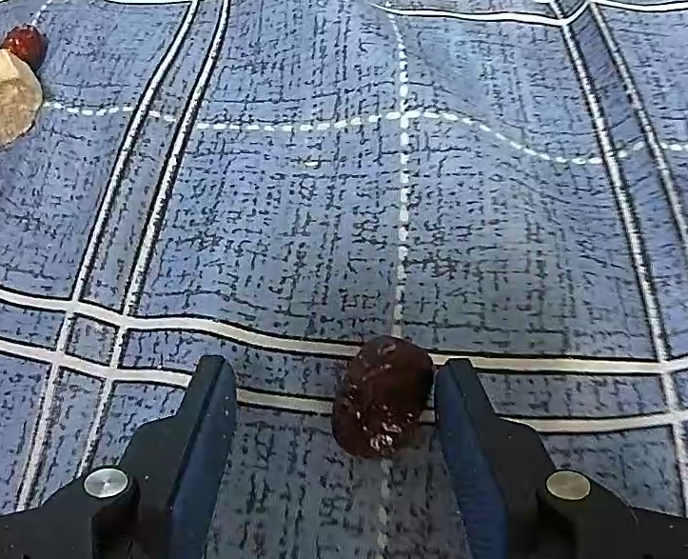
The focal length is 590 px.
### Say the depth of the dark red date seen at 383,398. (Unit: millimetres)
122mm.

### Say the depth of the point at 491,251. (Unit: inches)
5.8in.

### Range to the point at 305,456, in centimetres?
12.8cm.

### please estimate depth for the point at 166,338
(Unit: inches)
5.6in.

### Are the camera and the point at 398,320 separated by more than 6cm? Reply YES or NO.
YES.

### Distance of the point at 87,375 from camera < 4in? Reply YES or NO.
NO.

